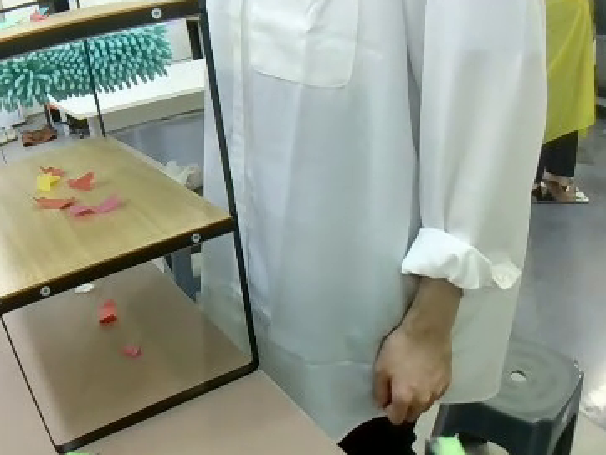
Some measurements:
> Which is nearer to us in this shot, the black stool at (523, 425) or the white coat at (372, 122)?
The white coat, by the look of it.
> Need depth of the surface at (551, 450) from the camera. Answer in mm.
1060mm.
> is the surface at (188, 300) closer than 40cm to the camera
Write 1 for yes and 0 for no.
0
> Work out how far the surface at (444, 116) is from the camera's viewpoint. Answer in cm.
It's about 52.2cm away.
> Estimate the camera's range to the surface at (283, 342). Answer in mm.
It's roughly 656mm from the lens.
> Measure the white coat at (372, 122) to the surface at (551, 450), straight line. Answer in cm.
~84.4cm
